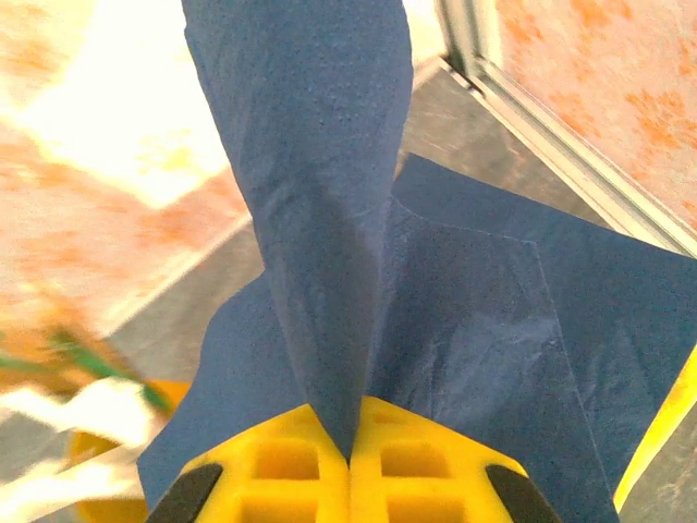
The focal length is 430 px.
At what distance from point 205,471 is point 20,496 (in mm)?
168

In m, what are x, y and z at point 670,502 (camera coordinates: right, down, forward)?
(0.184, 0.142, 0.246)

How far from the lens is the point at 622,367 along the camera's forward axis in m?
0.220

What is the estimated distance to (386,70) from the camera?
0.318 ft

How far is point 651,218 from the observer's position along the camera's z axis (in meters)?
0.336

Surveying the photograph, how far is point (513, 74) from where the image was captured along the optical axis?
40.8 centimetres

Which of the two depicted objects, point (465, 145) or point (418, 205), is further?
point (465, 145)

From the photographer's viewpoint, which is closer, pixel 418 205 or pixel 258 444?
pixel 258 444

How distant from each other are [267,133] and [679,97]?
277 mm

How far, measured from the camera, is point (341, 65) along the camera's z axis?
3.62 inches

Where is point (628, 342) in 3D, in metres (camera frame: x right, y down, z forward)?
(0.145, 0.045, 0.222)

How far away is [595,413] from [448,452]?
0.194m

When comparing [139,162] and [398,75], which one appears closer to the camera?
[398,75]

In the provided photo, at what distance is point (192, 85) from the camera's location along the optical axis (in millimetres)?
330

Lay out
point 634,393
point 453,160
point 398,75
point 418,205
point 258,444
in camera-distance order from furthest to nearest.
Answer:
point 453,160
point 418,205
point 634,393
point 398,75
point 258,444

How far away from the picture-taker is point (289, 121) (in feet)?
0.297

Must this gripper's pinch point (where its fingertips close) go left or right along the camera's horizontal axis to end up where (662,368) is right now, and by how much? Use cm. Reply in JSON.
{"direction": "right", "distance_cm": 15.6}

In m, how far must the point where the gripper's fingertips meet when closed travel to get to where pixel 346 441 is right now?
0.024

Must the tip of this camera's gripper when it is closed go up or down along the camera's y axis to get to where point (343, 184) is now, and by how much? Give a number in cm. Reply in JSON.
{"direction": "up", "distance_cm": 5.0}

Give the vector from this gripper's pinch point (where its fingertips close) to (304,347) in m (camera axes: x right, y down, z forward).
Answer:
(-0.010, -0.018, -0.010)

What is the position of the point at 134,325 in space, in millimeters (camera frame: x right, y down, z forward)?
(-232, 71, 449)

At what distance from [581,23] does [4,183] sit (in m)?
0.428

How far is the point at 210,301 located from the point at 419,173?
245 millimetres

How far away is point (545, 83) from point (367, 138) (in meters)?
0.349

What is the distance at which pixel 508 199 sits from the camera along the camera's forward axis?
10.58 inches

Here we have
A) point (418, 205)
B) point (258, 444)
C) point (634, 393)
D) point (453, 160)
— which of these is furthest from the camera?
point (453, 160)

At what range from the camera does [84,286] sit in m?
0.430
